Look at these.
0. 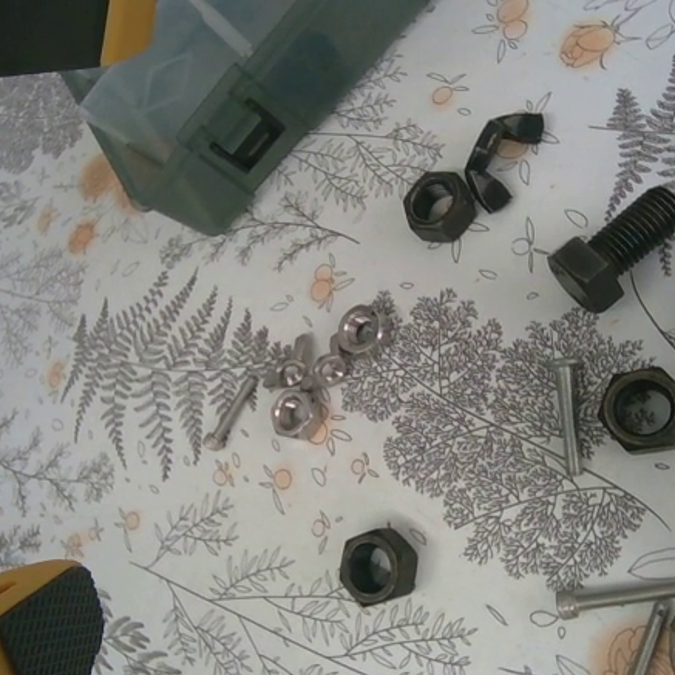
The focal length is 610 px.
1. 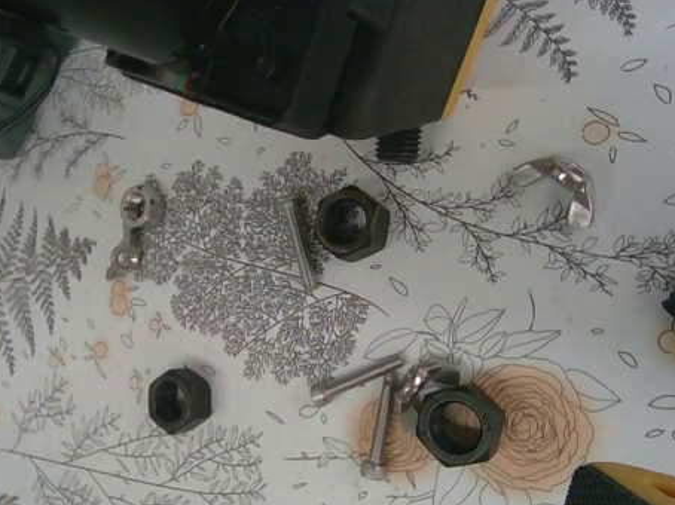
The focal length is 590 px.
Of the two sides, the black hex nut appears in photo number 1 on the left.
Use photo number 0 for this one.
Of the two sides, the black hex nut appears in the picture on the right.
